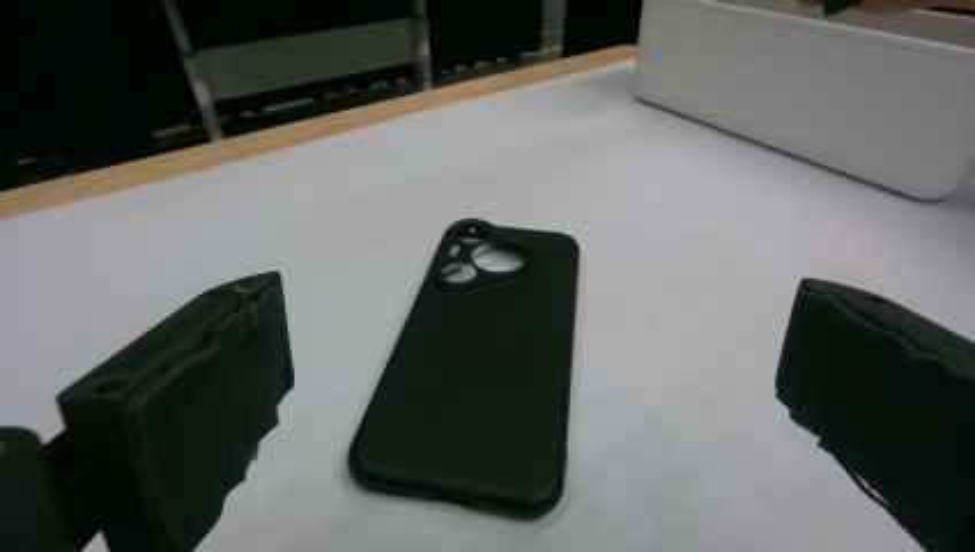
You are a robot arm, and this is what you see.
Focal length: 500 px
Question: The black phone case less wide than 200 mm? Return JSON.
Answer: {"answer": true}

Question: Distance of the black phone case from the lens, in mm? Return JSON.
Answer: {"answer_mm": 181}

